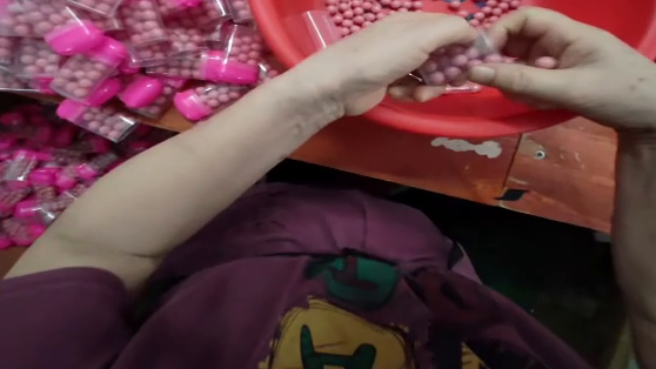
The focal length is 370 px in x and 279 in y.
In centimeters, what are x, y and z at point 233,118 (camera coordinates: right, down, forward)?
(-5.7, -5.2, 22.1)

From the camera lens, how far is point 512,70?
0.682ft

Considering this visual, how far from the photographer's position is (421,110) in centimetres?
26.2

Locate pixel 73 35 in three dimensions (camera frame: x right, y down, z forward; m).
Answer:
(-0.194, -0.146, 0.254)

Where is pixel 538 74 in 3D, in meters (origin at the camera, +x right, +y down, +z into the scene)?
(0.125, -0.083, 0.202)

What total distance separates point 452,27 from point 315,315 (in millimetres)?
233

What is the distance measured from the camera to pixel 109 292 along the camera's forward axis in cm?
24.0

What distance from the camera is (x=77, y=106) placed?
1.110 feet

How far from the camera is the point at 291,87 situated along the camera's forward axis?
0.650 feet

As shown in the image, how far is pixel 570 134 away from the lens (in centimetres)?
38.7

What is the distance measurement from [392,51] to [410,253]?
275 millimetres

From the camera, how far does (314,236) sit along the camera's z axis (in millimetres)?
384

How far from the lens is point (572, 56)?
0.201m

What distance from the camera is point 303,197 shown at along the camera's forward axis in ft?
1.438
